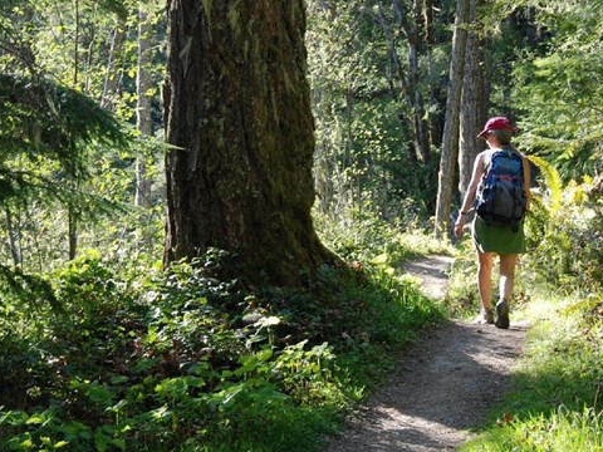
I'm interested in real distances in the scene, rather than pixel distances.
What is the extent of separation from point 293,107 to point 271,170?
27.0 inches

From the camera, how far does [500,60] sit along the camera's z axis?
32.6 metres

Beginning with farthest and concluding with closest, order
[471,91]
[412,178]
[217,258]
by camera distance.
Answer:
[412,178], [471,91], [217,258]

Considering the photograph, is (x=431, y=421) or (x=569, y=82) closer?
(x=431, y=421)

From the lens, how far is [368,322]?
283 inches

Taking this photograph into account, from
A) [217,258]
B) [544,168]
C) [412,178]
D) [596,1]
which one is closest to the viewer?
[217,258]

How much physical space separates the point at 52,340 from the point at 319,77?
17.7 m

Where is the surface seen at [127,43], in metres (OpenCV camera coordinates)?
(-2.86, -3.01, 13.00)

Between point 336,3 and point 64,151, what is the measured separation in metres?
21.4

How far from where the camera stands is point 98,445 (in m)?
4.43

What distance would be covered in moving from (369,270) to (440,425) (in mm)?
3677

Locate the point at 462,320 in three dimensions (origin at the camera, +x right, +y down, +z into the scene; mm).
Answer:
(1845, 1084, 8964)

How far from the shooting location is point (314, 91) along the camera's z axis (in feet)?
83.5

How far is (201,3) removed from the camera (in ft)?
23.5

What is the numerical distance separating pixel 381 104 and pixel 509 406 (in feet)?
98.4

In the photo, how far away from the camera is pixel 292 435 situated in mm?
5045

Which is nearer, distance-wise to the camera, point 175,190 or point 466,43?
point 175,190

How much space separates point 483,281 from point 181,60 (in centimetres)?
373

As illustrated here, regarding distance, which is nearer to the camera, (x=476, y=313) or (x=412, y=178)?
(x=476, y=313)

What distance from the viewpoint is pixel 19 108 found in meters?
5.94

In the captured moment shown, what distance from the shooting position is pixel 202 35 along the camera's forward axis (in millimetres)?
7218

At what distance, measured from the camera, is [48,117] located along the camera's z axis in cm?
588

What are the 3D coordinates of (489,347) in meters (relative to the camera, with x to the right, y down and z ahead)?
(1.75, 1.13, 7.32)
